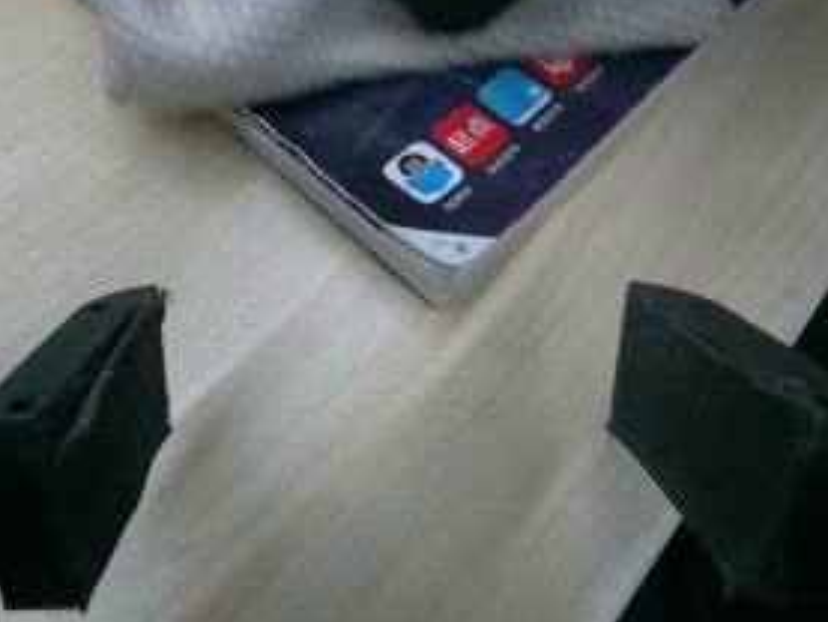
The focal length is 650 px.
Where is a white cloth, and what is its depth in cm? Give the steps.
Pixel: (249, 16)
Edge pixels: (103, 13), (727, 13)
Span in the image = 727 - 103 = 624 px
Actual span ~ 12.9 cm
Depth = focal length * actual span / span in the image = 650 * 12.9 / 624 = 13.4 cm
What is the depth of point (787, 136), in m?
0.144
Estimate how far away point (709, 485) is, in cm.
7.4
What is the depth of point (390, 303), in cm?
12.6
